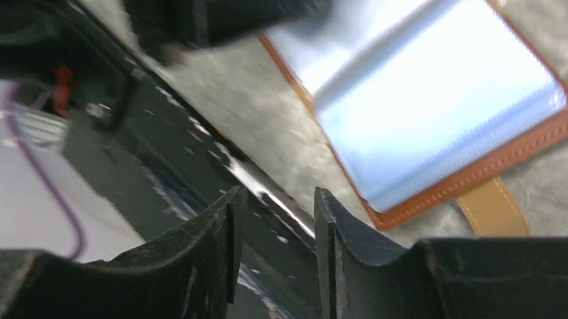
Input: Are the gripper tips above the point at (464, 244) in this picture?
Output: Yes.
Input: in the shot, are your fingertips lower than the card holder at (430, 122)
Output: Yes.
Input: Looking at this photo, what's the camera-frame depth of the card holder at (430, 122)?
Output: The z-distance from the camera to the card holder at (430, 122) is 6.3 in.
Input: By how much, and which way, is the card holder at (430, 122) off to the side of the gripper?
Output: The arm's lateral step to align the jaws with the card holder at (430, 122) is 2.8 in to the right.
